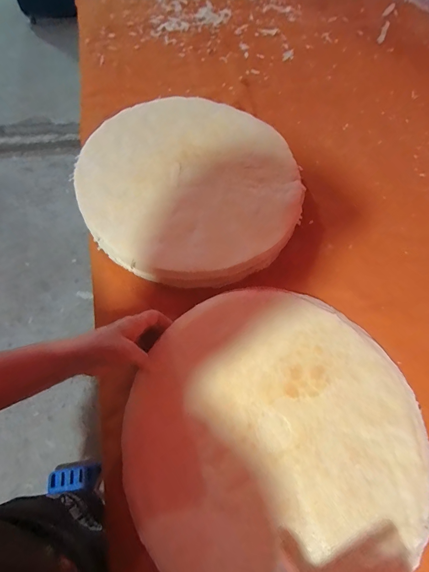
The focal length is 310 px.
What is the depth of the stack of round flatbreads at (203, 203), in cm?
54.7
